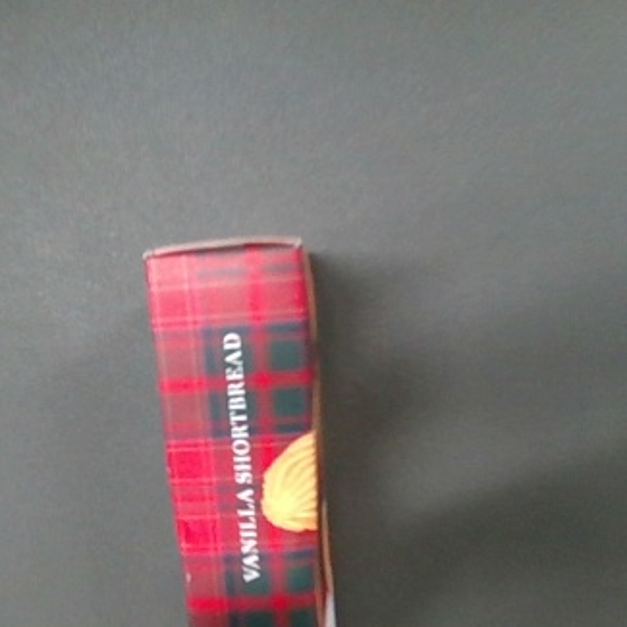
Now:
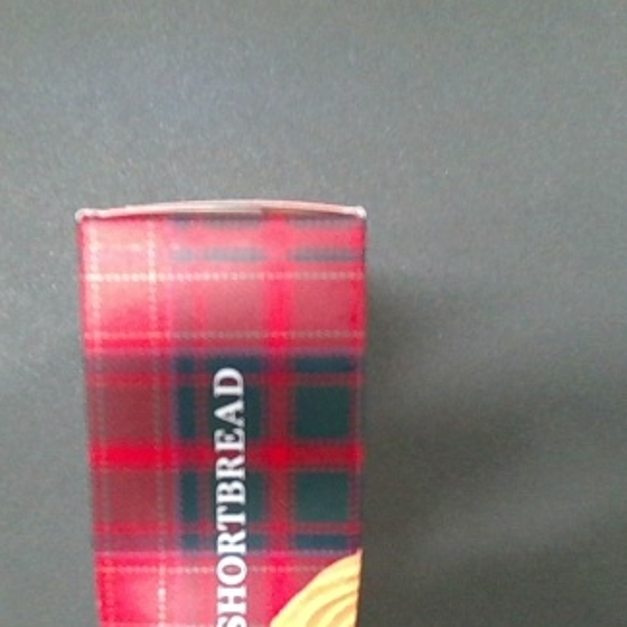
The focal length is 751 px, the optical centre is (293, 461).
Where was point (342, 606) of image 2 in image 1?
[305, 462]
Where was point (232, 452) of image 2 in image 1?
[236, 380]
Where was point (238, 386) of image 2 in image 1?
[237, 343]
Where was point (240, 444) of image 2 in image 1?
[240, 376]
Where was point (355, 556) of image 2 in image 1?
[311, 434]
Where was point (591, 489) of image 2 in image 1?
[507, 401]
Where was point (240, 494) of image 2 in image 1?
[242, 404]
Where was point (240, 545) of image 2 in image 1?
[244, 432]
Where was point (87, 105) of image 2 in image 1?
[132, 148]
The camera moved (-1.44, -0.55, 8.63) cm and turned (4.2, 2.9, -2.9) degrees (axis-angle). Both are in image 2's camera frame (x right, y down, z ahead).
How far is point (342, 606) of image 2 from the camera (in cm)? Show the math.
In image 1: (305, 462)
Lens distortion: small
With the camera's turn undone = (305, 462) rotated by (-4.2, -2.9, 2.9) degrees = (265, 517)
Shift in y = 517 - 606 = -89 px
Pixels from centre = 517 - 461 = 56 px
Depth = (focal length × move down - pixels from centre × move ahead) / shift = (751 × (-0.55) - 56 × 8.63) / (-89) = (-413.05 - 483.28) / (-89) = -896.33 / (-89) = 10.1 cm
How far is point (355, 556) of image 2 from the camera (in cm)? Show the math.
In image 1: (311, 434)
Lens distortion: small
With the camera's turn undone = (311, 434) rotated by (-4.2, -2.9, 2.9) degrees = (273, 489)
Shift in x = 273 - 355 = -82 px
Pixels from centre = 273 - 293 = -20 px
Depth = (focal length × move right - pixels from centre × move ahead) / shift = (751 × (-1.44) - (-20) × 8.63) / (-82) = (-1081.44 - (-172.6)) / (-82) = -908.84 / (-82) = 11.1 cm
